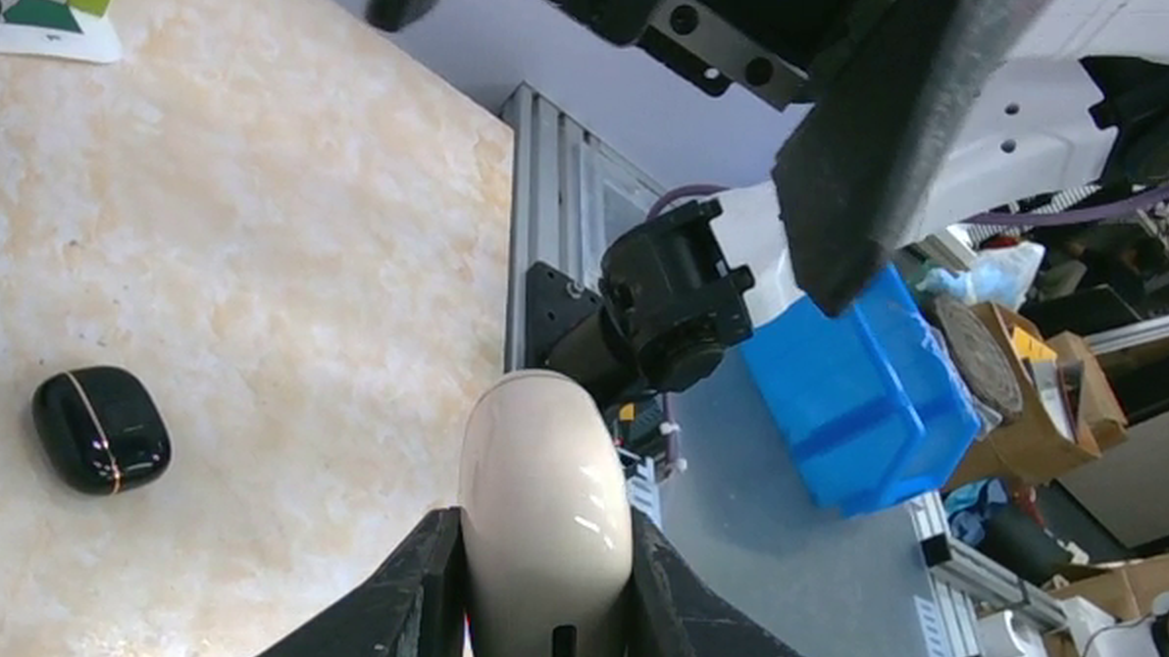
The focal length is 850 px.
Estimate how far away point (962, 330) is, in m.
1.877
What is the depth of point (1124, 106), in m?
0.403
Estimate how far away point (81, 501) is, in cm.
33.4
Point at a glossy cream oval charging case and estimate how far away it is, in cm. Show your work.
Location: (546, 503)
Endpoints: (468, 561), (630, 549)
Span in the image = sqrt((630 - 468)^2 + (561 - 549)^2) = 162 px
Physical span ≈ 2.2 cm
Depth = focal length * physical span / span in the image = 850 * 2.2 / 162 = 11.5 cm
